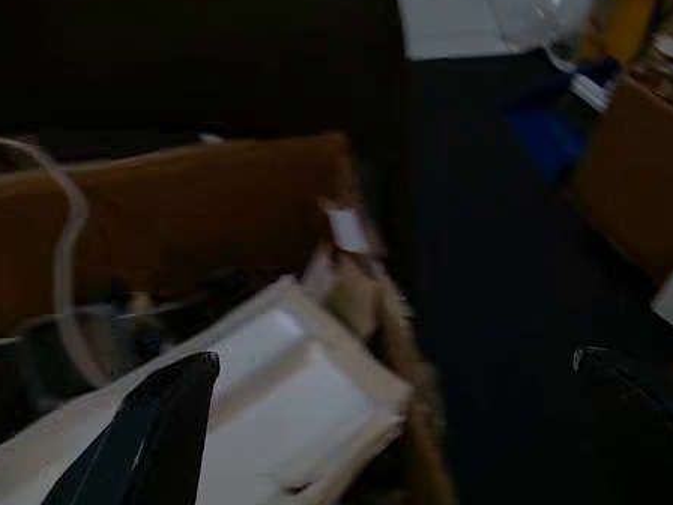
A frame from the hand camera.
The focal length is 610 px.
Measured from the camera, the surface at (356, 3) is 417 mm away.
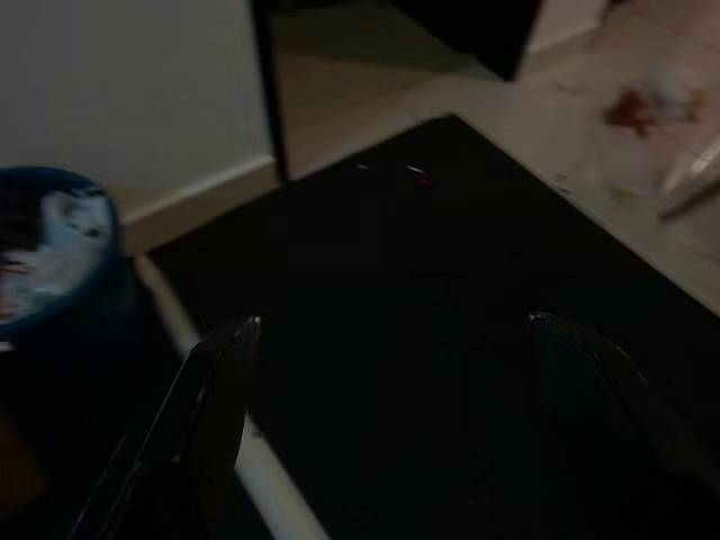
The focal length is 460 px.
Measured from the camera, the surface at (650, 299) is 919 mm away.
